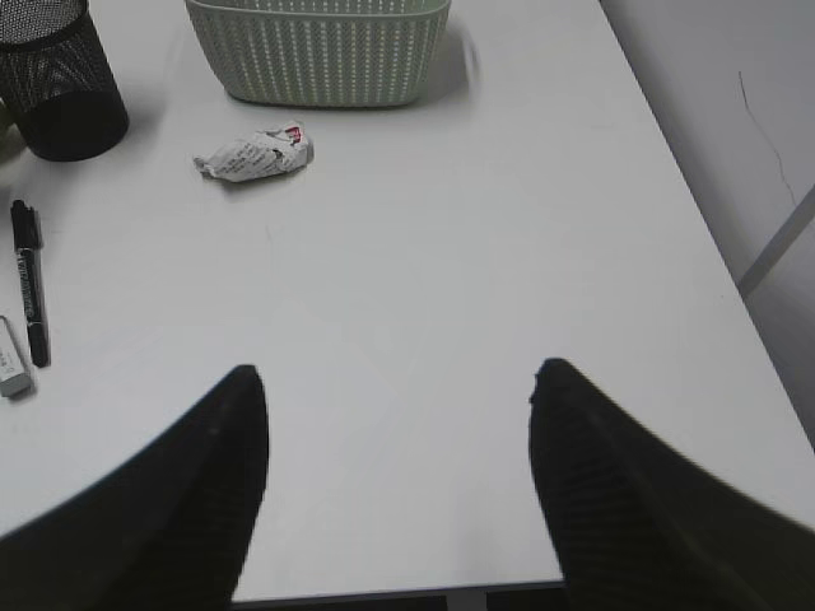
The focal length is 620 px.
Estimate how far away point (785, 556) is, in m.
0.063
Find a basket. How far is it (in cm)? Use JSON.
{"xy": [317, 52], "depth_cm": 46.4}
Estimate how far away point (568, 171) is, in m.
0.479
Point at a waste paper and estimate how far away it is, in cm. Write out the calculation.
Pixel: (256, 157)
Endpoints: (198, 171), (311, 142)
Size in the image = sqrt((311 - 198)^2 + (171 - 142)^2) = 117 px
Real size: about 8.4 cm
Distance from the camera = focal length * real size / size in the image = 620 * 8.4 / 117 = 44.5 cm
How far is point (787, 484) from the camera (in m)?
0.340
